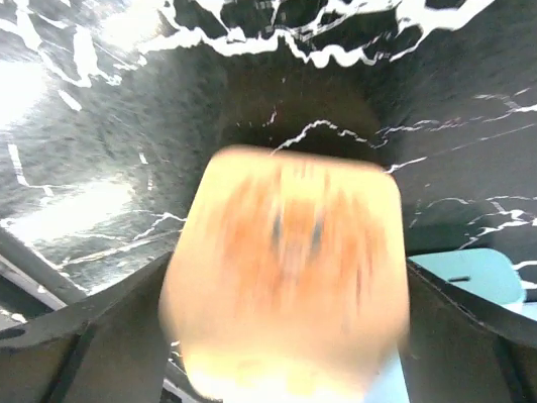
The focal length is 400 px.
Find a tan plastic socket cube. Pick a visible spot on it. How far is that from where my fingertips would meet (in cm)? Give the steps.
Where the fingertips would meet: pixel (282, 261), depth: about 14.9 cm
Tan plastic socket cube: pixel (285, 301), depth: about 9.7 cm
Ahead = object depth - fingertip depth = 9.7 - 14.9 = -5.2 cm
Right of the fingertips: about 0.1 cm
Down from the fingertips: about 0.3 cm
Total distance = sqrt(ahead^2 + right^2 + down^2) = sqrt((-5.2)^2 + 0.1^2 + 0.3^2) = 5.2 cm
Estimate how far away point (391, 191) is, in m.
0.118
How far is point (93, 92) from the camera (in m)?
0.116
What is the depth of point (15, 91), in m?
0.116
